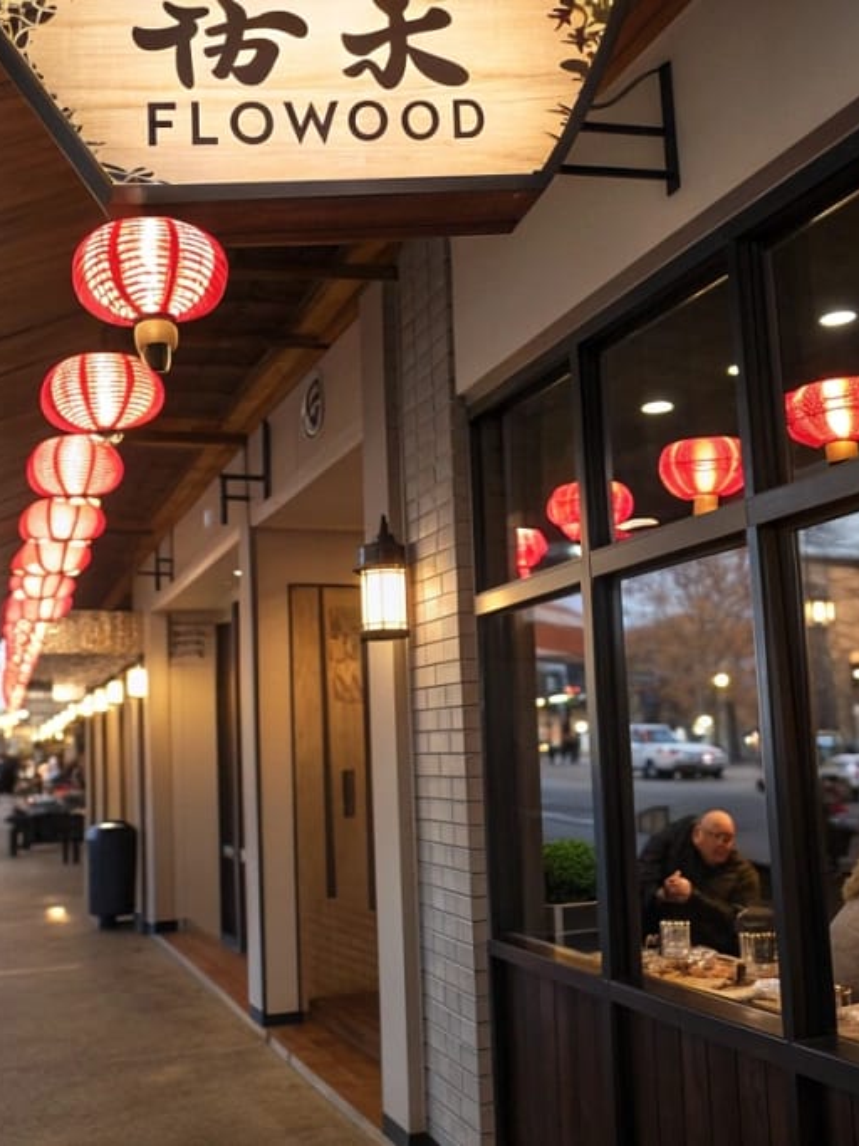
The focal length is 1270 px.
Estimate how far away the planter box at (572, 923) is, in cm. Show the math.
Endpoints: (584, 901), (584, 953)
True span ≈ 19.1 cm
Span in the image = 953 − 901 = 52 px
Distance from the camera = focal length × true span / span in the image = 1270 × 19.1 / 52 = 466.5 cm
